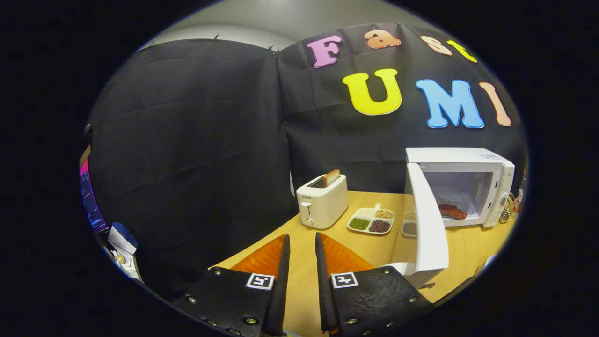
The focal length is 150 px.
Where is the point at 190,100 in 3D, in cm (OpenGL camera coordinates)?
(-53.8, 40.5, -49.8)

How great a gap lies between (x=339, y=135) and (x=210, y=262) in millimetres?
1102

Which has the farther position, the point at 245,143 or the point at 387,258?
the point at 245,143

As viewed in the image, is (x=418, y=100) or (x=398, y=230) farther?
(x=418, y=100)

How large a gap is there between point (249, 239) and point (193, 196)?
0.439m

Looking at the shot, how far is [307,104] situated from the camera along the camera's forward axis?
88.0 cm

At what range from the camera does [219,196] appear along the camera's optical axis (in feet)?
2.207

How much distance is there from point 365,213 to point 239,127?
76.5cm

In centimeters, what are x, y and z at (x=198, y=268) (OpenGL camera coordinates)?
(-57.4, -59.1, -52.2)

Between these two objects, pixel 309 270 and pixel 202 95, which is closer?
pixel 309 270

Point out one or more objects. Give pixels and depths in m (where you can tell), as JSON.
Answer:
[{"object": "wooden table", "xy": [365, 248], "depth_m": 0.366}, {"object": "white toaster", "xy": [322, 200], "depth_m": 0.468}, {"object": "white microwave", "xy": [468, 182]}]

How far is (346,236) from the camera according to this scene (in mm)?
447

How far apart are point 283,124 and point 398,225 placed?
3.037 ft

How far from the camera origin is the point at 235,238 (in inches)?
28.74

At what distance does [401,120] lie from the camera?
2.008ft

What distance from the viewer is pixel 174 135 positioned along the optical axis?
0.477m

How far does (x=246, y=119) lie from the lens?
762mm

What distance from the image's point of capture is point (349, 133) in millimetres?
793
